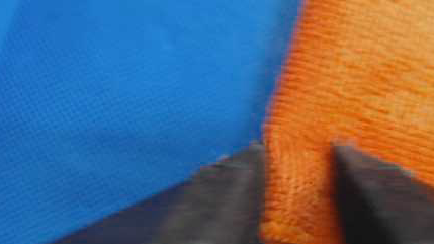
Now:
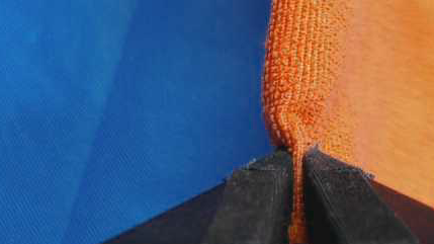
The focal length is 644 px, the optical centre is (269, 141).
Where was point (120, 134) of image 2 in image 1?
[58, 5]
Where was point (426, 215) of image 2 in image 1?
on the gripper
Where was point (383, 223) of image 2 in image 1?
on the gripper
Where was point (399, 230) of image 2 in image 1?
on the gripper
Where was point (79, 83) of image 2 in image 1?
out of view
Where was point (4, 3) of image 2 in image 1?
out of view
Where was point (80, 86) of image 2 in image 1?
out of view
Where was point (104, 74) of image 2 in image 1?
out of view
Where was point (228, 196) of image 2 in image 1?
on the gripper
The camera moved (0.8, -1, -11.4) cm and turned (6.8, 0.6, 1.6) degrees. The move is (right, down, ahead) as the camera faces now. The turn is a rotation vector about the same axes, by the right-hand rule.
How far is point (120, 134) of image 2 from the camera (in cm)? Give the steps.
In image 1: (58, 5)
Lens distortion: small
Without the rotation = (58, 5) rotated by (-6.8, -0.6, -1.6) degrees = (52, 89)
Shift in x = 52 - 120 = -68 px
Pixels from centre = 52 - 269 = -217 px
Depth = (focal length * move right - pixels from centre * move ahead) / shift = (644 * 0.8 - (-217) * (-11.4)) / (-68) = (515.2 - 2473.8) / (-68) = -1958.6 / (-68) = 28.8 cm
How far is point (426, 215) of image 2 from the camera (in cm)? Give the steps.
In image 1: it moves with the camera, so can't triangulate
Depth by eye ≈ 9.6 cm
